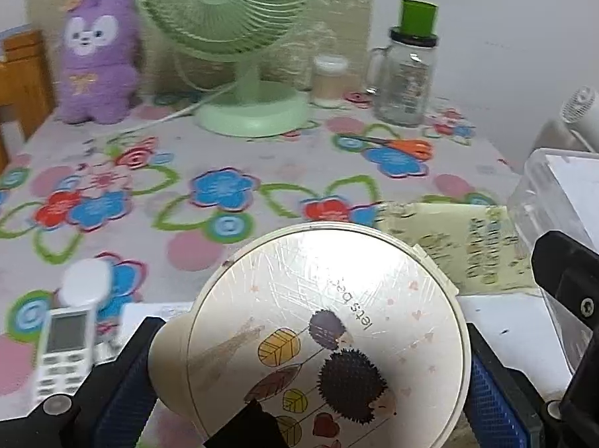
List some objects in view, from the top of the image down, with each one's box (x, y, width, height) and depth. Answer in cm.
small white jar: [310, 54, 39, 54], 58.9 cm
white round lid: [312, 54, 37, 21], 58.7 cm
orange scissors: [355, 136, 78, 25], 53.3 cm
white round lid: [58, 258, 55, 49], 29.3 cm

